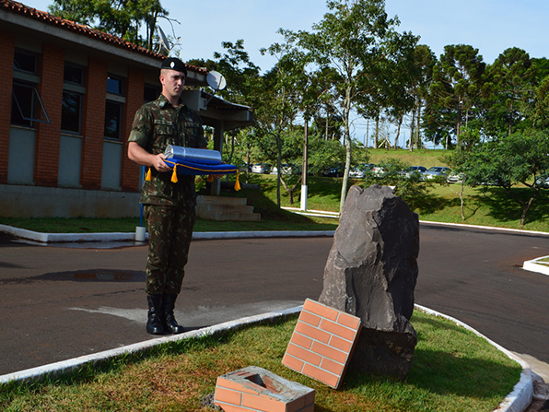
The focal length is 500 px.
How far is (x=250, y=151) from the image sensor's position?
45728mm

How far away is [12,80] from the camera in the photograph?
14.6 m

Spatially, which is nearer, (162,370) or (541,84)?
(162,370)

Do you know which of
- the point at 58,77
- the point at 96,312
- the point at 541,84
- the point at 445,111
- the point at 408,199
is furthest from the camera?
the point at 445,111

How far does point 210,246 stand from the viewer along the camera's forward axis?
1272 cm

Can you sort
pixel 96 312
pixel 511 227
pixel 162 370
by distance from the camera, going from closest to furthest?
1. pixel 162 370
2. pixel 96 312
3. pixel 511 227

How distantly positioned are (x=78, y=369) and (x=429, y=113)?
7520 cm

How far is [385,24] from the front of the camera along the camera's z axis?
2490 centimetres

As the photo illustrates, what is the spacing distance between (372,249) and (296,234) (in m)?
14.7

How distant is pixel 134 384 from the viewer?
3.35 metres

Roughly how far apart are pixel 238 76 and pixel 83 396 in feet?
91.4

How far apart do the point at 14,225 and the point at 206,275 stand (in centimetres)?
664

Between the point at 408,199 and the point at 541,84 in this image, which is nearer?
the point at 408,199

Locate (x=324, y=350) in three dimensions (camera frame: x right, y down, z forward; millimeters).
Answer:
(402, 1158, 3962)

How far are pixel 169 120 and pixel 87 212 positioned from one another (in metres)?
13.4

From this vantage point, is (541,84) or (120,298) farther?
(541,84)

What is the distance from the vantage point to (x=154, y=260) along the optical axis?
4353mm

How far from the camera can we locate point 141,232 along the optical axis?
41.6 ft

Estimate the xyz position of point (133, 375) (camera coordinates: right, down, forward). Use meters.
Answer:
(-0.99, 1.19, 3.48)

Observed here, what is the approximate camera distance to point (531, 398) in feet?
16.1

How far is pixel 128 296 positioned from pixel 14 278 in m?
1.75

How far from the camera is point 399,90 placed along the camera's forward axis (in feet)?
85.5

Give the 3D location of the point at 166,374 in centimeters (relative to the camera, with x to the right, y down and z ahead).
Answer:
(-78, 122, 359)
